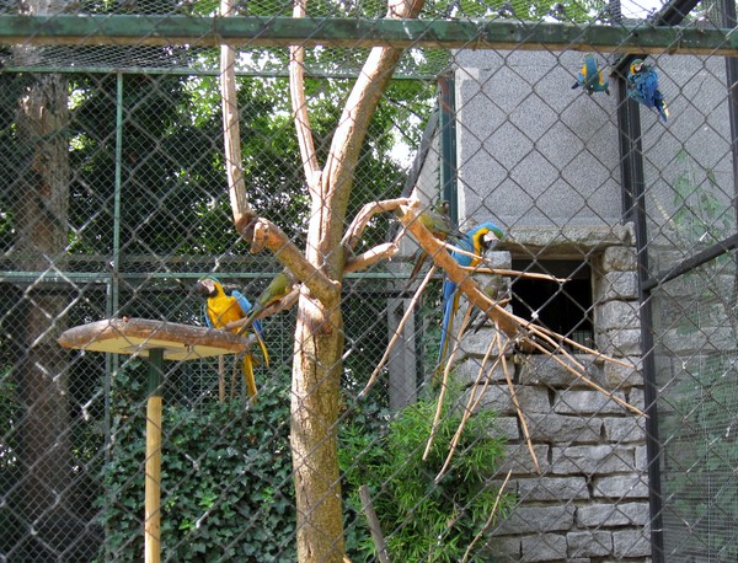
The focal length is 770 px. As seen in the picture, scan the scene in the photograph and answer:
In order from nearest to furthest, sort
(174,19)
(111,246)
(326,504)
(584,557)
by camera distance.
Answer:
(174,19)
(326,504)
(584,557)
(111,246)

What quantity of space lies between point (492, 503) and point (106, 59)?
12.7 ft

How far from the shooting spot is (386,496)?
4.36 metres

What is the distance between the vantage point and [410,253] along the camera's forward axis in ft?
19.8

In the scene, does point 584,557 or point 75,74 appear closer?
point 584,557

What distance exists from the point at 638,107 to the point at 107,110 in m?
3.91

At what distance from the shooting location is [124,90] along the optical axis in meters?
6.02

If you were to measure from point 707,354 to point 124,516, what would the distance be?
3.53m

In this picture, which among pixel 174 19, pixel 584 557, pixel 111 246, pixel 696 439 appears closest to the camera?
pixel 174 19

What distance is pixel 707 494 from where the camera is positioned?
3508 millimetres

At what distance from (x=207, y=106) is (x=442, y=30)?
5.07 meters

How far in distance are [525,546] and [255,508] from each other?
1.72m

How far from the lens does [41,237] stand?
580 cm

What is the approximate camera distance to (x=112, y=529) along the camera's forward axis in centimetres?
488

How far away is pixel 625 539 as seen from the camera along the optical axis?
4395 mm

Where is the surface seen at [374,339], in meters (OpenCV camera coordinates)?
(0.04, 0.42, 5.52)

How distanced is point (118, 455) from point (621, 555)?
3121 millimetres

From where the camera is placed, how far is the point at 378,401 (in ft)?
17.4

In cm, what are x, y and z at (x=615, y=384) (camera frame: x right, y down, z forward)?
(143, 59, 446)

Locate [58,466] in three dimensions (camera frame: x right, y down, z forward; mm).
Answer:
(-2149, 1281, 5348)

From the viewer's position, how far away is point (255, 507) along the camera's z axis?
4.95 metres

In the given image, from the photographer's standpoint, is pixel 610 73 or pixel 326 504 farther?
pixel 610 73
